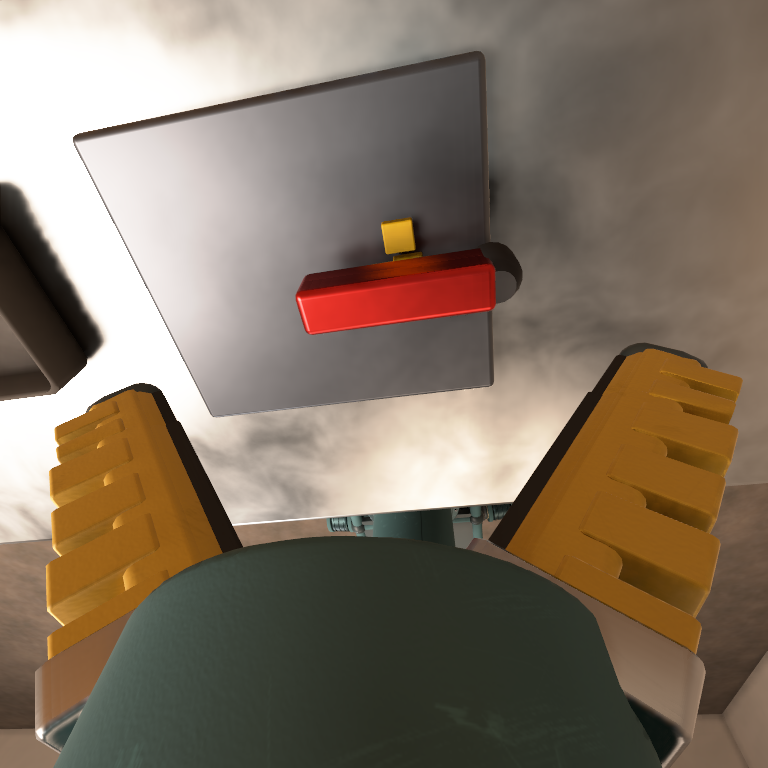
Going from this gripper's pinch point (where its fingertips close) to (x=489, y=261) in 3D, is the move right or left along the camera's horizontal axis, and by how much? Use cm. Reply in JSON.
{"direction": "right", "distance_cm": 4.8}

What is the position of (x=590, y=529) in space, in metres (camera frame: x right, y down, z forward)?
(0.029, 0.021, 0.062)

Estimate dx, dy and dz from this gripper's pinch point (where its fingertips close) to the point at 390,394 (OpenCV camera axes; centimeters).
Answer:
(0.4, 0.0, 17.4)

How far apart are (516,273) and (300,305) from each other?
0.335 ft

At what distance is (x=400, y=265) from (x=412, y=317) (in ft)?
0.087

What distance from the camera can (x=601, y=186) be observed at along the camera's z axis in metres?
0.226

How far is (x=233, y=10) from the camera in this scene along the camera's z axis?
0.191m

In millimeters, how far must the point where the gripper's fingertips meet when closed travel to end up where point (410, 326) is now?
151

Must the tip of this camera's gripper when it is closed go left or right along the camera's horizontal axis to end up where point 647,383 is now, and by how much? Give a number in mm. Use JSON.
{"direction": "right", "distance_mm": 53}

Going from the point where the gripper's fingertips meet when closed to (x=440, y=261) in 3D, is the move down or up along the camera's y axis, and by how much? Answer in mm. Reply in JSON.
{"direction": "up", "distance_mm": 66}

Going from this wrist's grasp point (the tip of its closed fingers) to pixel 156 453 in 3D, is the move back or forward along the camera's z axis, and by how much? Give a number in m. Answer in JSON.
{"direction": "back", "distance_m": 0.030}

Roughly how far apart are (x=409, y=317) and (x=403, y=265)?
26mm

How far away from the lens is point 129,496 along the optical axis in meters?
0.078

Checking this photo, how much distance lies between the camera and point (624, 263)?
0.249 metres

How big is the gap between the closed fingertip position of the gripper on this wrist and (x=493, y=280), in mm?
109

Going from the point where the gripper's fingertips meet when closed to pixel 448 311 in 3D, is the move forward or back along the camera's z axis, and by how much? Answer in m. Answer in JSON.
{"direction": "forward", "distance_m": 0.089}

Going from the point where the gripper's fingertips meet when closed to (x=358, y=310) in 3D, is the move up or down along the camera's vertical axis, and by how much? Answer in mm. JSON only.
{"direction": "up", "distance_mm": 42}

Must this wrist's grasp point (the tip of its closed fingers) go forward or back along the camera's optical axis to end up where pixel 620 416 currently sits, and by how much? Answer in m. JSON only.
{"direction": "back", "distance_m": 0.037}

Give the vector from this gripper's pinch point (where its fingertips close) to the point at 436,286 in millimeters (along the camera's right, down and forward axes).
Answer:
(24, -52, 82)

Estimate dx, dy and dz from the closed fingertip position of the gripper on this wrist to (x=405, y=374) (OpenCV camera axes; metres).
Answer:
(0.014, -0.013, 0.164)
